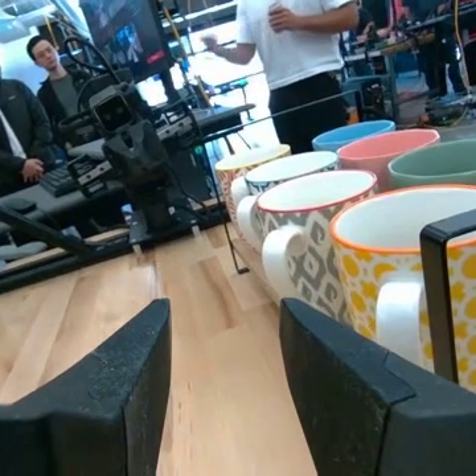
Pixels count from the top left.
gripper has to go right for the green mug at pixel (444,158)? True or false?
true
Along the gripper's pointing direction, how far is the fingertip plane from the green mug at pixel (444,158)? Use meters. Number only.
0.243
